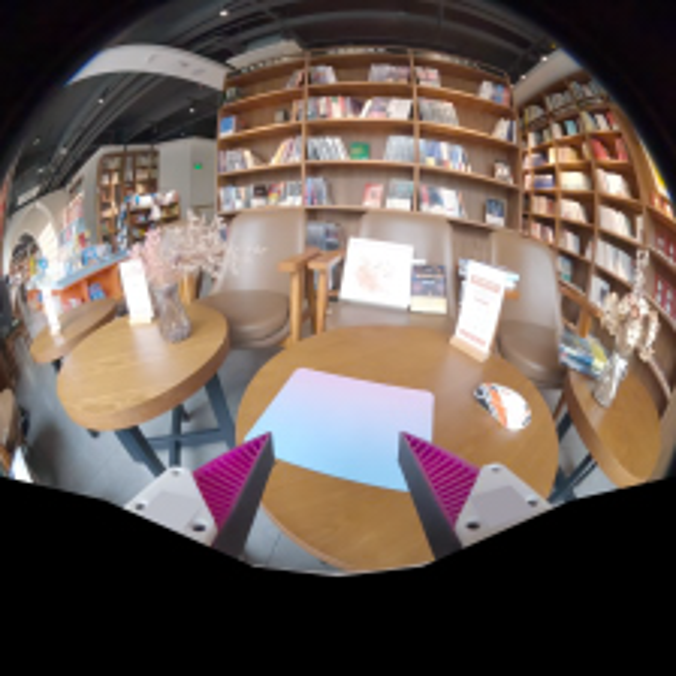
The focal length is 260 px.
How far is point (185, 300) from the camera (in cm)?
111.6
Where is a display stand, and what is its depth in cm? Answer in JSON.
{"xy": [381, 276], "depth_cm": 109.1}
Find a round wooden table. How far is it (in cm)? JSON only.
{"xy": [424, 363], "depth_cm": 54.3}
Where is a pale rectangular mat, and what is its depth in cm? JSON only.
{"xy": [339, 420], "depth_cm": 39.5}
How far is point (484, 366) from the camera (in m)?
0.531
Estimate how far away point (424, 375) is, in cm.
50.6
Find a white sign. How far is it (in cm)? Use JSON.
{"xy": [484, 306], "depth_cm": 52.7}
